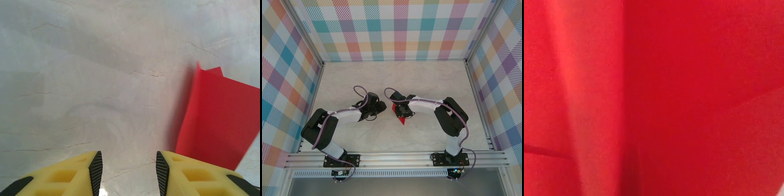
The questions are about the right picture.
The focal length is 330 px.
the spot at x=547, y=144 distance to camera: 0.085 metres.
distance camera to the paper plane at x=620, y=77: 0.086 metres.
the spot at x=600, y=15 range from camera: 0.084 metres.
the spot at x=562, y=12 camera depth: 0.084 metres.
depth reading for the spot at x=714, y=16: 0.085 metres.
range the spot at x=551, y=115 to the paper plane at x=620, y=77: 0.021 metres.
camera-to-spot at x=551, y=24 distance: 0.085 metres.
